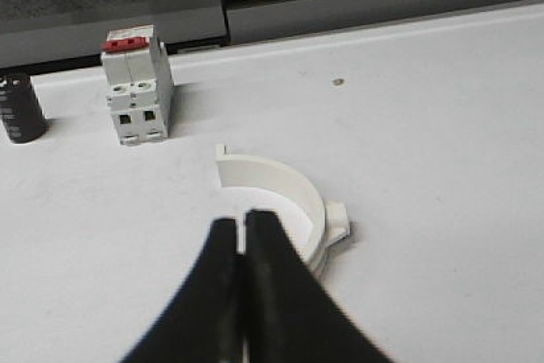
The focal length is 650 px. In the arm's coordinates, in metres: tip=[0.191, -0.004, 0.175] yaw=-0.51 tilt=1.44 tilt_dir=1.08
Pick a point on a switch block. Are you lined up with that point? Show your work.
Switch block: at (136, 87)
Where the gripper would land if it went straight down: below the image
Gap right in the image ≈ -0.096 m
Gap up in the image ≈ 0.312 m
Image right, in the arm's axes = (cos(yaw), sin(yaw)) = (cos(-0.51), sin(-0.51)) = (0.873, -0.488)
Image up, in the arm's axes = (-sin(yaw), cos(yaw)) = (0.488, 0.873)
Move = gap right · image right + gap up · image up = -0.096 · (0.873, -0.488) + 0.312 · (0.488, 0.873) = (0.068, 0.319) m
Target = tip + move = (0.191, -0.004) + (0.068, 0.319) = (0.259, 0.315) m
Length of the move = √(0.068² + 0.319²) = 0.326 m
Lined up (within 0.02 m)? 0.326 ≥ 0.02, so no
